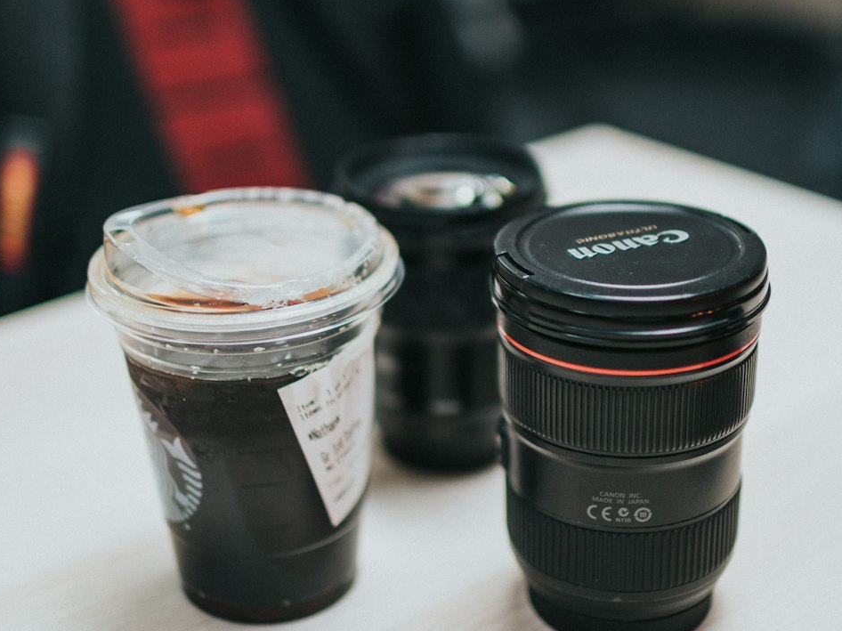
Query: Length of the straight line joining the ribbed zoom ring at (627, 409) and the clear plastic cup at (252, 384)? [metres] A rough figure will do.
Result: The direct distance between the ribbed zoom ring at (627, 409) and the clear plastic cup at (252, 384) works out to 0.12 meters.
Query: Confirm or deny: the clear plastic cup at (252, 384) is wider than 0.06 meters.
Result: yes
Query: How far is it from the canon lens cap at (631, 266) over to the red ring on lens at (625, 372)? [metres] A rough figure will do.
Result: The distance from the canon lens cap at (631, 266) to the red ring on lens at (625, 372) is 0.04 meters.
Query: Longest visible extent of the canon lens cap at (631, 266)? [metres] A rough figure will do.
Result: In the real world, the longest dimension of the canon lens cap at (631, 266) is about 0.09 meters.
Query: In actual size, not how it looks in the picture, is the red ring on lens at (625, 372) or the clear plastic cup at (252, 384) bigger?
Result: Comparing the real dimensions of the red ring on lens at (625, 372) and the clear plastic cup at (252, 384), the bigger is the clear plastic cup.
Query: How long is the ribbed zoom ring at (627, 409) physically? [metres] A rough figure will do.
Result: Measured end to end, the ribbed zoom ring at (627, 409) is approximately 0.08 meters.
